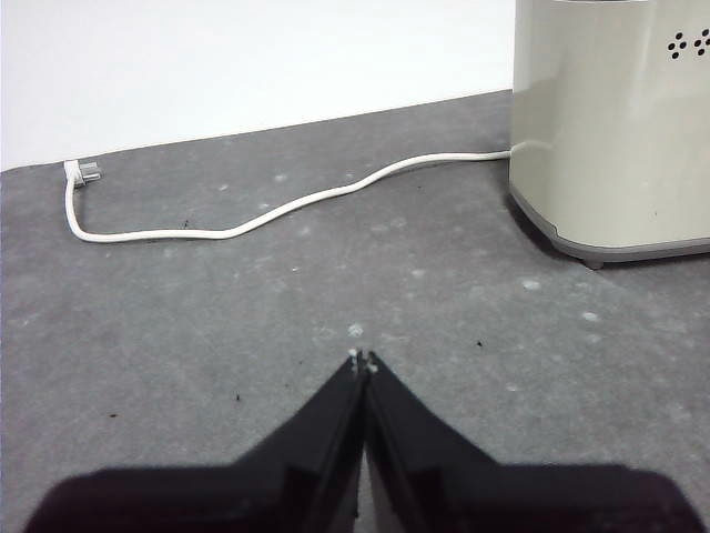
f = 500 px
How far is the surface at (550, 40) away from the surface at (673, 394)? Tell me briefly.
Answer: Straight line: 21.0 centimetres.
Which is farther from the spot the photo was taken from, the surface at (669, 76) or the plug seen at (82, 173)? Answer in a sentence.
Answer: The plug seen at (82, 173) is the more distant one.
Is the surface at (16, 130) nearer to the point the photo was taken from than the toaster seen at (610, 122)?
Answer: no
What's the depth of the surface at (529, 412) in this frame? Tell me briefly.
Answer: 25.3 centimetres.
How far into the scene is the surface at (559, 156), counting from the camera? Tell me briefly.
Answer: About 32.6 centimetres from the camera.
